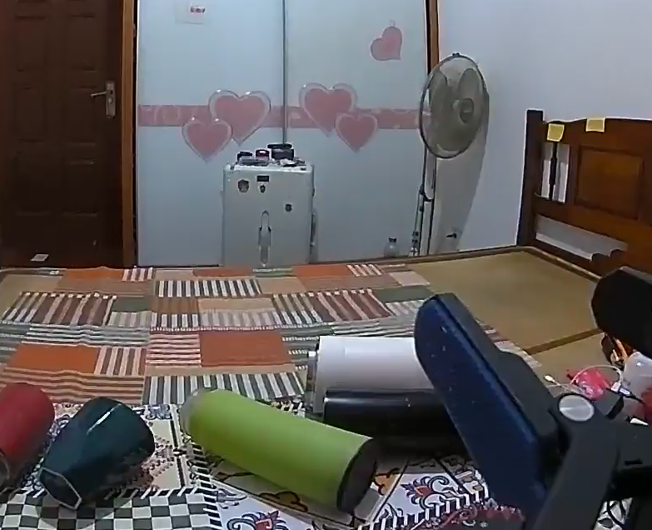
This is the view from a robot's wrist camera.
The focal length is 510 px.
How far back from the lens is the red cup @ (x=4, y=436)? (Unit: centimetres) Don't use digits. Thirty-five centimetres
How far back from the lens is the lime green cup @ (x=279, y=444)? (Unit: centimetres) Don't use digits. Forty centimetres
How far back from the lens is the fan @ (x=454, y=115)? (Unit: centimetres) Don't use digits. Two hundred one centimetres
How far back from the lens is the wardrobe @ (x=279, y=73)? (Unit: centimetres) Don't use digits. Two hundred twenty-six centimetres
How far back from the lens is the dark green cup @ (x=97, y=452)? (Unit: centimetres) Don't use digits. Thirty-five centimetres
How far back from the lens is the black cup @ (x=387, y=411)? (Unit: centimetres) Don't use digits. Forty-five centimetres
What's the camera's distance to the white cup @ (x=366, y=361)? (Unit: centimetres) Don't use digits. Fifty-one centimetres
